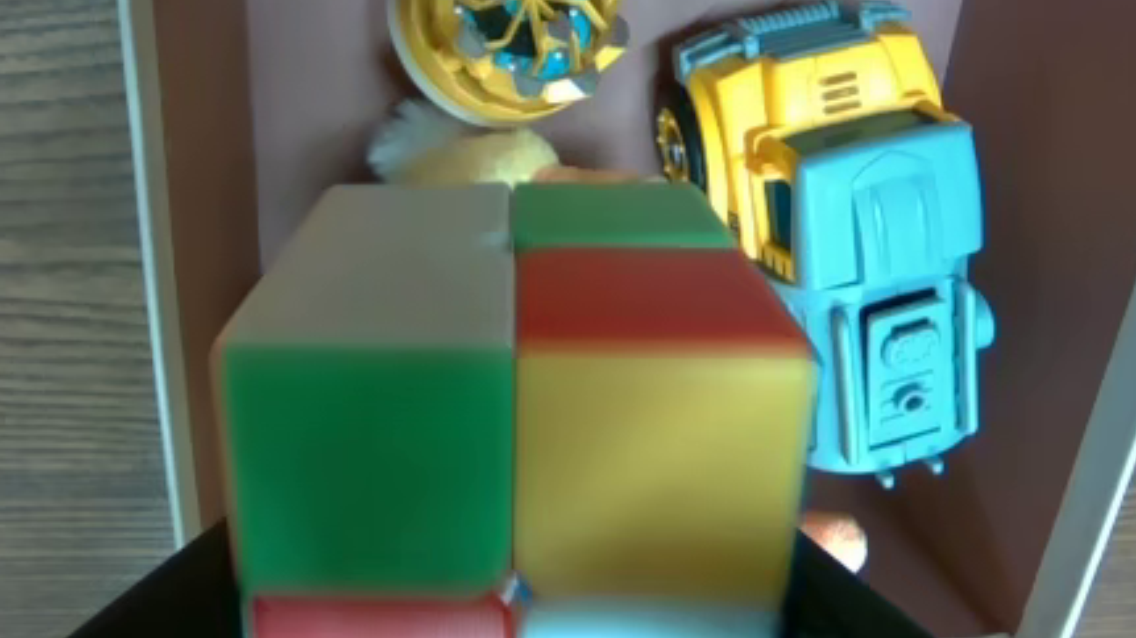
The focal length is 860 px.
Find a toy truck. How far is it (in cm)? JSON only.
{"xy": [844, 230], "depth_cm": 17.4}
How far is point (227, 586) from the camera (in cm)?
7.6
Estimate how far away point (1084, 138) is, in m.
0.183
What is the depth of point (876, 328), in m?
0.178
